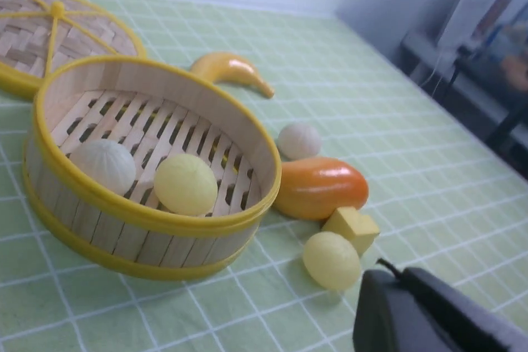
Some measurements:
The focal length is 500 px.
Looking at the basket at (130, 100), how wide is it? 7.7 in
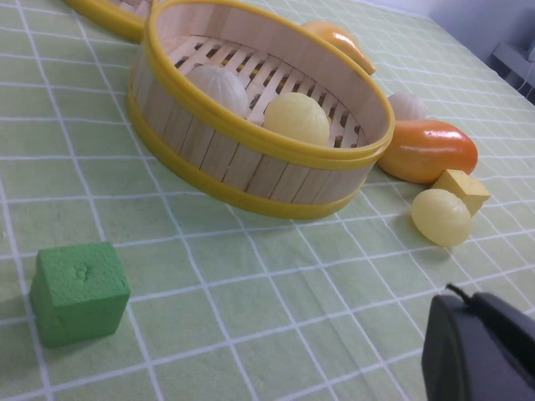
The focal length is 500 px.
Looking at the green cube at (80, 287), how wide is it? 1.9 in
